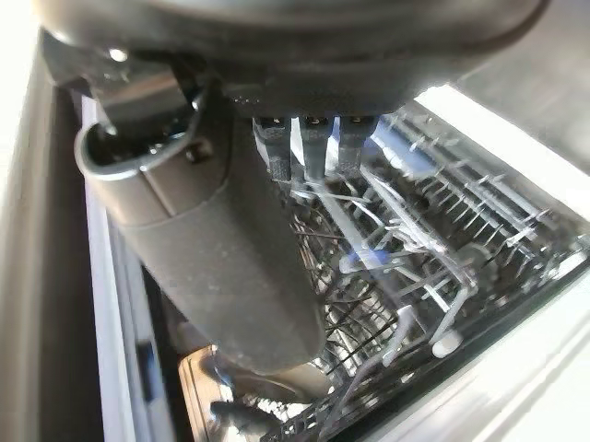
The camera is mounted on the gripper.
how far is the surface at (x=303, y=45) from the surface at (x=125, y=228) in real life 52 mm
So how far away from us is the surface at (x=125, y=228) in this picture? 60 mm
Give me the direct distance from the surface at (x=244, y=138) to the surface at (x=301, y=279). 41 mm
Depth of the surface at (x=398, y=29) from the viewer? 46 mm
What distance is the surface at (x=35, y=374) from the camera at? 112 mm
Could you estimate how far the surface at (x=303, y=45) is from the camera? 51 mm
